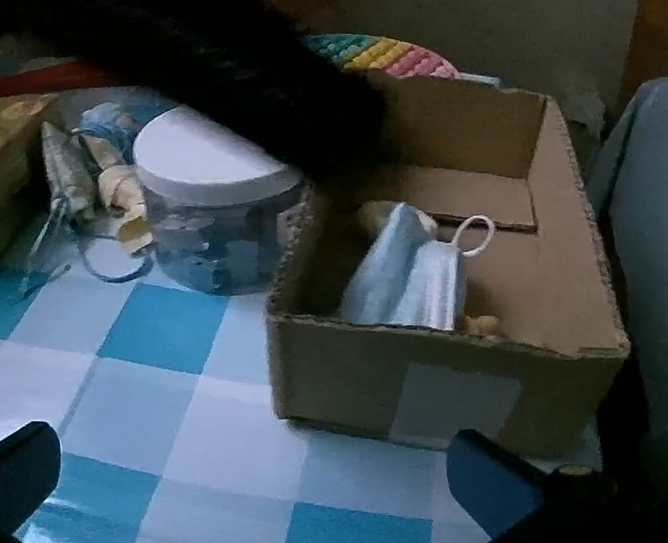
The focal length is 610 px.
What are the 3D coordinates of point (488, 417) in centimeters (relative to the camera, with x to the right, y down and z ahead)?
(6.0, 5.5, 22.3)

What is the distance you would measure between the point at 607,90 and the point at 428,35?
39.7cm

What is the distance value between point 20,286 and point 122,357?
0.294ft

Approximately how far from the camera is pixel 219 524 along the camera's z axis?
0.693 feet

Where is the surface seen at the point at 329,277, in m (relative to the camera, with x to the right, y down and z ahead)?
(-0.002, 0.003, 0.303)

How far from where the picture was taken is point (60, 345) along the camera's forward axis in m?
0.276

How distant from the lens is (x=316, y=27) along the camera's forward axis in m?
1.066

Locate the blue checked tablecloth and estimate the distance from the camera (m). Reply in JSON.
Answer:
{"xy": [148, 385], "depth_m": 0.261}

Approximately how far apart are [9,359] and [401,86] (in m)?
0.277

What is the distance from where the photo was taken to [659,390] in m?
0.743

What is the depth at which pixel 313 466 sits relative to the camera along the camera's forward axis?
23.4cm

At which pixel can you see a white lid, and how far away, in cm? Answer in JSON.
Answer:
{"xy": [203, 153], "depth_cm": 28.8}

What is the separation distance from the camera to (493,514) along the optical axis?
0.117 m

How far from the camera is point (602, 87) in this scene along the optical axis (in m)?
1.143

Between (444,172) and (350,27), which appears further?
(350,27)

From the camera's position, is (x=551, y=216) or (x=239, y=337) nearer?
(x=239, y=337)

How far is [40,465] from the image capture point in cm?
11.5

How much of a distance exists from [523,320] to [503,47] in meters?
1.000

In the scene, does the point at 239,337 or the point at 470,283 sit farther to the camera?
the point at 470,283
